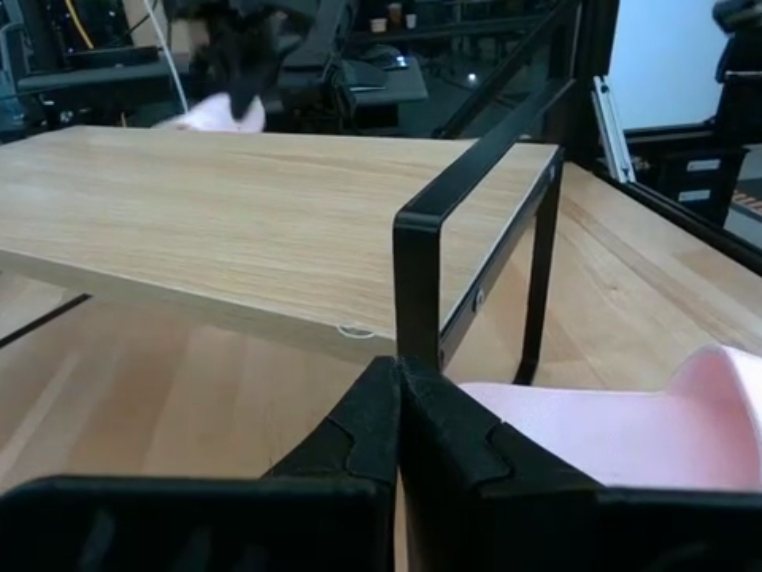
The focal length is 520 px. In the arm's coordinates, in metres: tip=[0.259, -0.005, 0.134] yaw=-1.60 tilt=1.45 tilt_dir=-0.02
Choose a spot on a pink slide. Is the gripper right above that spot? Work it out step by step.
Pink slide: pixel (742, 429)
Going straight down, the gripper lands: below the picture
Error right in the picture ≈ 0.150 m
Error up in the picture ≈ 0.075 m
Picture right, in the arm's axes = (cos(yaw), sin(yaw)) = (cos(-1.60), sin(-1.60)) = (-0.029, -1.000)
Picture up, in the arm's axes = (-sin(yaw), cos(yaw)) = (1.000, -0.029)
Move = error right × picture right + error up × picture up = 0.150 × (-0.029, -1.000) + 0.075 × (1.000, -0.029) = (0.071, -0.152) m
Target = tip + move = (0.259, -0.005) + (0.071, -0.152) = (0.330, -0.157) m
Length of the move = √(0.071² + (-0.152)²) = 0.168 m
Lined up (within 0.02 m)? 0.168 ≥ 0.02, so no
